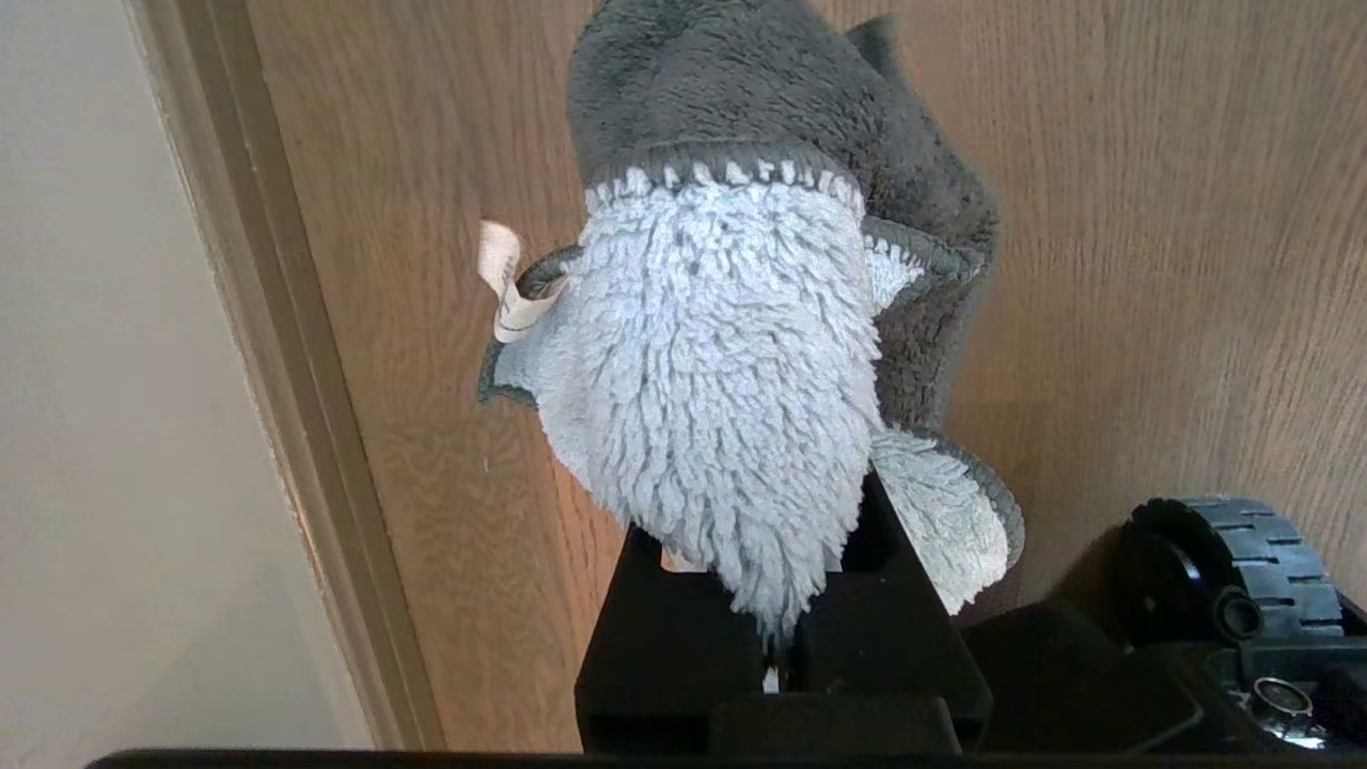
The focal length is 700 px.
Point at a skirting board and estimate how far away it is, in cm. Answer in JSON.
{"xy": [288, 427], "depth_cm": 43.7}
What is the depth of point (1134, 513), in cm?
50.2
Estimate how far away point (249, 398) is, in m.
0.411
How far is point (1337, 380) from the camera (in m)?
0.483
